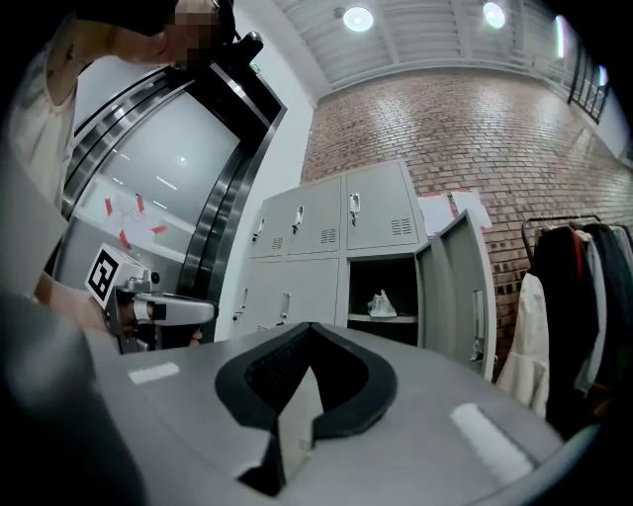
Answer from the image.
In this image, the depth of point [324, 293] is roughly twenty-two inches.
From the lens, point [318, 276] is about twenty-three inches away.
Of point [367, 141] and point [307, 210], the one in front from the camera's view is point [307, 210].
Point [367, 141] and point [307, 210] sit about forty-eight inches from each other.
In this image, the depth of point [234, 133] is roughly forty-one inches.
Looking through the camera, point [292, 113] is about sixty-one inches away.
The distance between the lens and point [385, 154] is forty-five inches.
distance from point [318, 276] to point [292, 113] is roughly eighty-five inches
